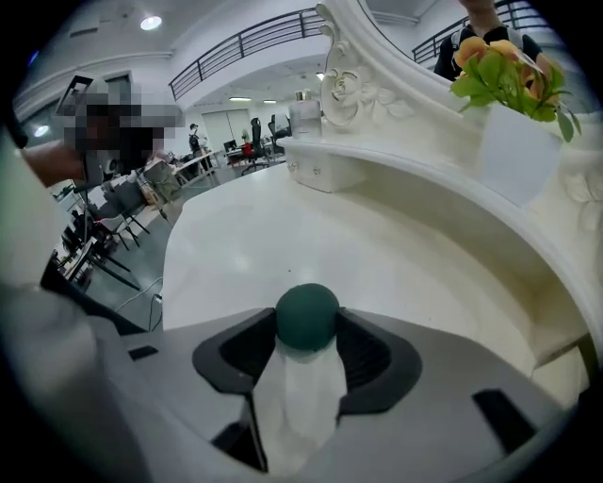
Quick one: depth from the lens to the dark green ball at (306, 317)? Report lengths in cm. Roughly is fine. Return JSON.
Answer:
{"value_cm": 9}
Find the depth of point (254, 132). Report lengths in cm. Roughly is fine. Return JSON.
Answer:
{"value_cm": 250}
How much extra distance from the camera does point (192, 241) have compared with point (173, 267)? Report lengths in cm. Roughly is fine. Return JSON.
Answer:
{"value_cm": 4}
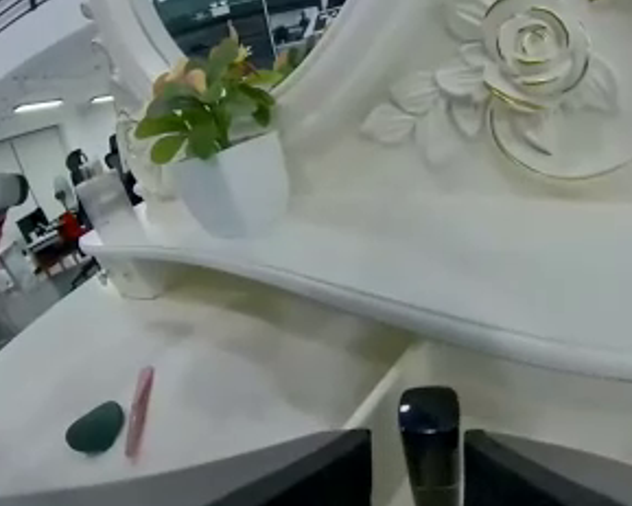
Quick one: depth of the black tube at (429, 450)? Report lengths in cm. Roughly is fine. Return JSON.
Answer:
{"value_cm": 10}
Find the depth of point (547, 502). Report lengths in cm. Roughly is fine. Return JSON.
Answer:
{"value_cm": 5}
